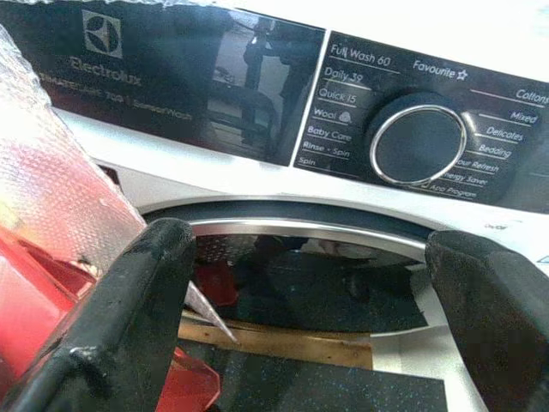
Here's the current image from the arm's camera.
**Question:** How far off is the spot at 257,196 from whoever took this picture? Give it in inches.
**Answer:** The depth is 9.8in.

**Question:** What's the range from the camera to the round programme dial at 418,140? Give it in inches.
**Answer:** Maybe 7.3in.

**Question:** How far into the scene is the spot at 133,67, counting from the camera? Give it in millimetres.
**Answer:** It's 187mm away.

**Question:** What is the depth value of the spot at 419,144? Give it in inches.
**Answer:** It's roughly 7.3in from the lens.

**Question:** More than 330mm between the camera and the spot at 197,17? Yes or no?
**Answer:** No.

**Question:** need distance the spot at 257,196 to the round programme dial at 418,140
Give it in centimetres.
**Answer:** I get 11.4cm.

